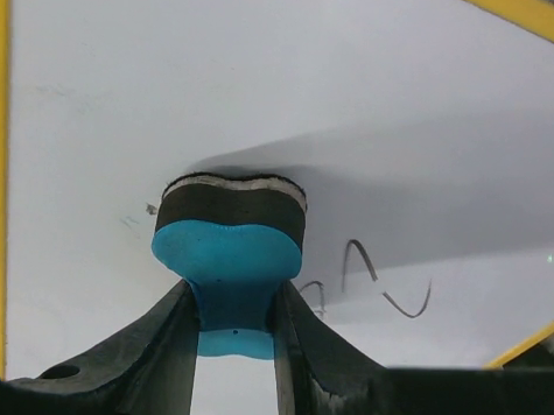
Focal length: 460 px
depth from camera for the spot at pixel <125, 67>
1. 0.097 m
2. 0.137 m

1. 0.097 m

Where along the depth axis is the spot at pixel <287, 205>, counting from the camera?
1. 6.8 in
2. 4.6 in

2. 4.6 in

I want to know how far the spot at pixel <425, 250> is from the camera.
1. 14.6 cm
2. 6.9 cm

1. 14.6 cm

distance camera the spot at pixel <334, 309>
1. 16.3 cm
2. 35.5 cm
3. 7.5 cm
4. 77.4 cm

1. 16.3 cm

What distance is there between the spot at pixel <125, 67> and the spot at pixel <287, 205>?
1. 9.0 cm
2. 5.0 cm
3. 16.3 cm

2. 5.0 cm

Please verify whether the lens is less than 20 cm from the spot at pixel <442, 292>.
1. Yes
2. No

1. Yes

